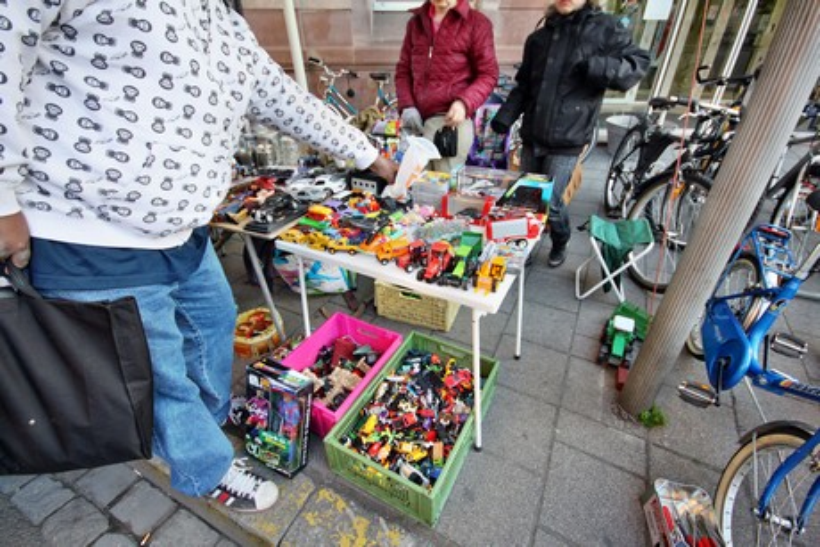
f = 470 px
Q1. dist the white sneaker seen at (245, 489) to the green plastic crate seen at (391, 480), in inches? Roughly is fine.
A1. 19 inches

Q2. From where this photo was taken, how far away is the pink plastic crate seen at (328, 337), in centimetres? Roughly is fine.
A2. 201 centimetres

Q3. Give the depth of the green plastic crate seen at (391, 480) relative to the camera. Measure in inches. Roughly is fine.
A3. 56 inches

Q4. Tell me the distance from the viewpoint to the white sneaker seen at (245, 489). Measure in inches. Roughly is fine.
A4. 59 inches

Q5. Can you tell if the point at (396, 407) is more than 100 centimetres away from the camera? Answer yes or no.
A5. yes

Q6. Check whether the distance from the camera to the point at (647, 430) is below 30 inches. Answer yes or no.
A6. no

